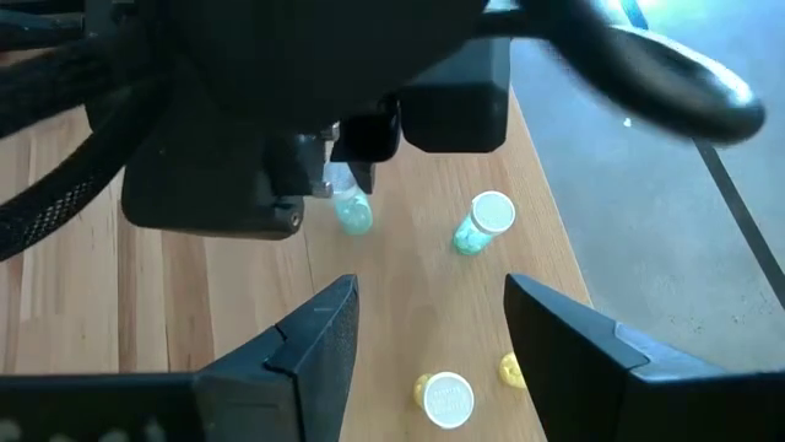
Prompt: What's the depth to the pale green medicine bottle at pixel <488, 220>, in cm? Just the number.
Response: 23.9

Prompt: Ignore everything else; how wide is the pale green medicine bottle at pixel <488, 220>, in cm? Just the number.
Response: 2.0

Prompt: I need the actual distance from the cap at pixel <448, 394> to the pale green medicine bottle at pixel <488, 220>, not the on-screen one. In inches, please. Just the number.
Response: 4.0

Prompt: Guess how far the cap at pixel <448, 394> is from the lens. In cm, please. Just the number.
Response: 20.5

